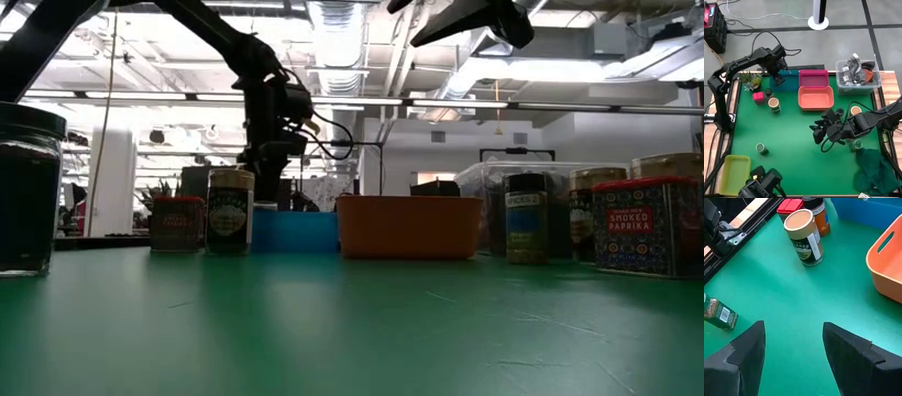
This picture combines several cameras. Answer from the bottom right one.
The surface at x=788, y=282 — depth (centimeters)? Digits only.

42.3

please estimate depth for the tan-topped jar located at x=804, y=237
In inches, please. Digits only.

13.8

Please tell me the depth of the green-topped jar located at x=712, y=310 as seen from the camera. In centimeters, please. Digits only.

33.8

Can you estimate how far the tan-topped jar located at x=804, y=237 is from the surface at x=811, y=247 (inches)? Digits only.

1.3

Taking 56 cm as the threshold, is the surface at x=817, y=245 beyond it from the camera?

no

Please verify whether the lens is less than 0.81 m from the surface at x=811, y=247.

yes

